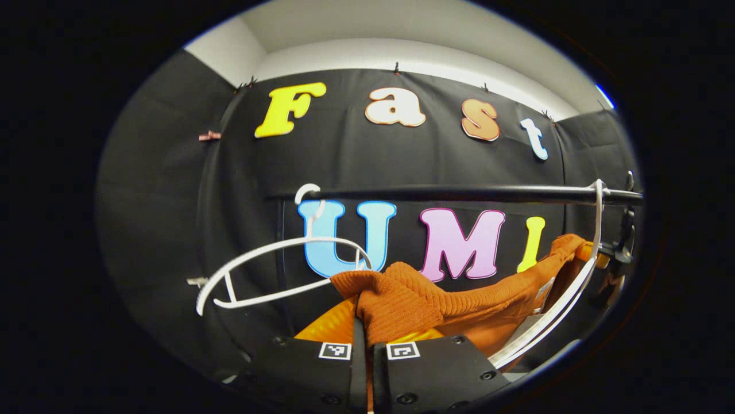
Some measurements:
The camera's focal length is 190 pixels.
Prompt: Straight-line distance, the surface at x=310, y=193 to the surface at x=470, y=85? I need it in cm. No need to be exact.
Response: 98

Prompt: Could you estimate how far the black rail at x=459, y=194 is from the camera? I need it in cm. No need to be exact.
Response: 16

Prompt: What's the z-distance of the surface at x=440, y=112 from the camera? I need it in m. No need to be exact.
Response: 0.61

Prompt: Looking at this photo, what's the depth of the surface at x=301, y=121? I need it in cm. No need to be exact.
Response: 61

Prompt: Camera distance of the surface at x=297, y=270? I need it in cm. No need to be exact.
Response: 59

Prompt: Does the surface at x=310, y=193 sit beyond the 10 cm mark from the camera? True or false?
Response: True.

